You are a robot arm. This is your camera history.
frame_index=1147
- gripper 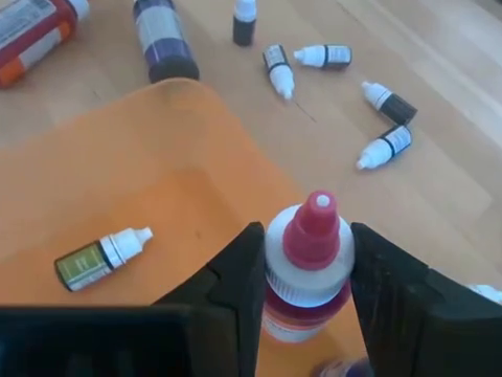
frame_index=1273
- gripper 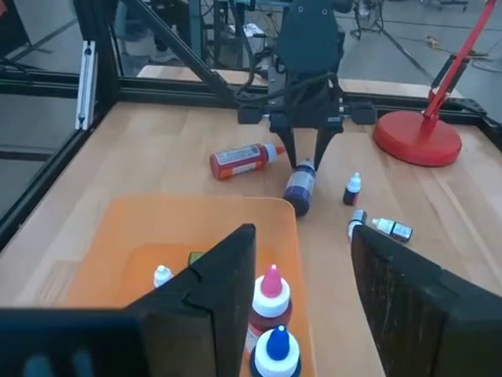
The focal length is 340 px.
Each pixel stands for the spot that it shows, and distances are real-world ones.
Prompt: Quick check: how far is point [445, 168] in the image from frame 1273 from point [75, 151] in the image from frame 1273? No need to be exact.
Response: 23 inches.

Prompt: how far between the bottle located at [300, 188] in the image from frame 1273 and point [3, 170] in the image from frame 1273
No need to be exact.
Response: 75 inches.

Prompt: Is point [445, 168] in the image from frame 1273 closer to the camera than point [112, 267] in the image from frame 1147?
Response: No.

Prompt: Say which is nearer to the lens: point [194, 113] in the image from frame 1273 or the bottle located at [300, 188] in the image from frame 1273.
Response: The bottle located at [300, 188] in the image from frame 1273.

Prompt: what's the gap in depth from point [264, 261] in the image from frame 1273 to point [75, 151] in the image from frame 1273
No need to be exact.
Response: 6 inches.

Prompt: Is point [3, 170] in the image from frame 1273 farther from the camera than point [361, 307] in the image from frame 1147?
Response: Yes.

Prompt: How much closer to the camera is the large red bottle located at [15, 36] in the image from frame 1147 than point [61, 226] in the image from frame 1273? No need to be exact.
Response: 7 inches.

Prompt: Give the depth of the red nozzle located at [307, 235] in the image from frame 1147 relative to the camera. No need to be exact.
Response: 3 inches.

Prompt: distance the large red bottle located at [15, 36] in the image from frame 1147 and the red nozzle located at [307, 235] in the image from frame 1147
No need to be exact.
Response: 10 inches.

